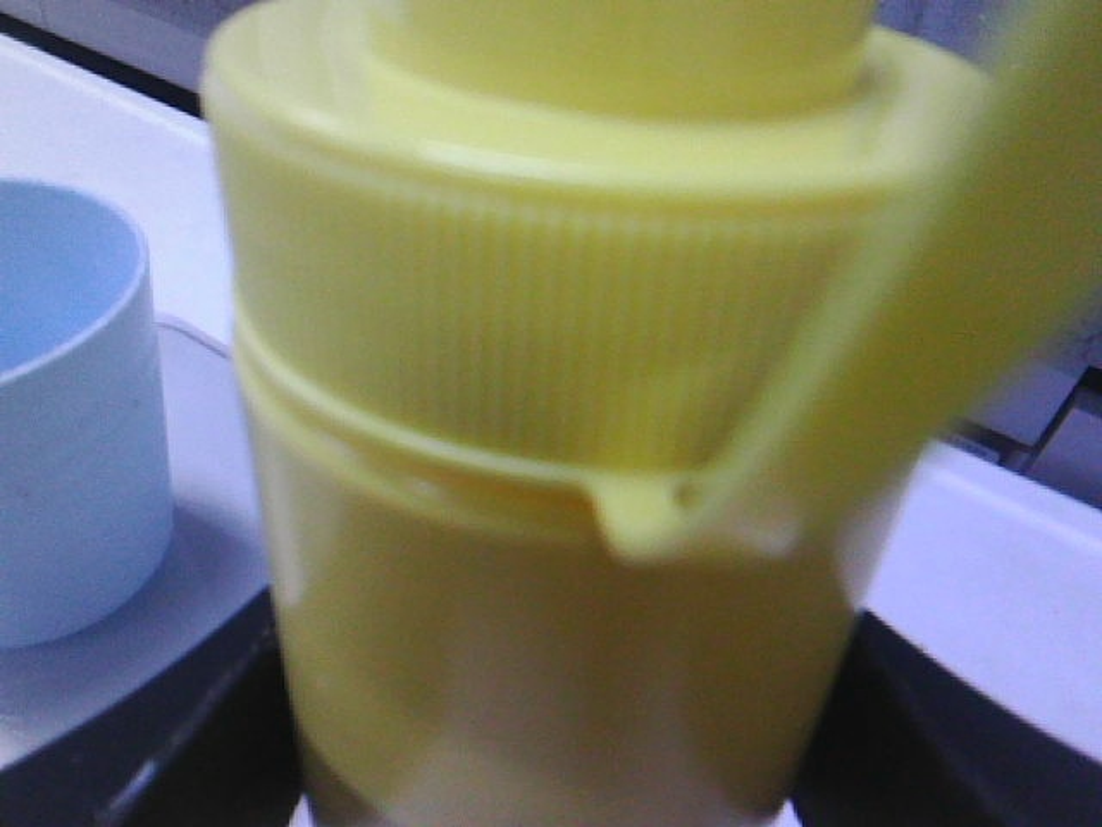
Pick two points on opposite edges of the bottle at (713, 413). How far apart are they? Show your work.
Actual size ≈ 5.8 cm
Edge pixels: (248, 413), (965, 413)
Size in pixels = 965 - 248 = 717 px
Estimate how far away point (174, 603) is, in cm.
20.4
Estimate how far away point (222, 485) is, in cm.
23.2
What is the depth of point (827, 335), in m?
0.061
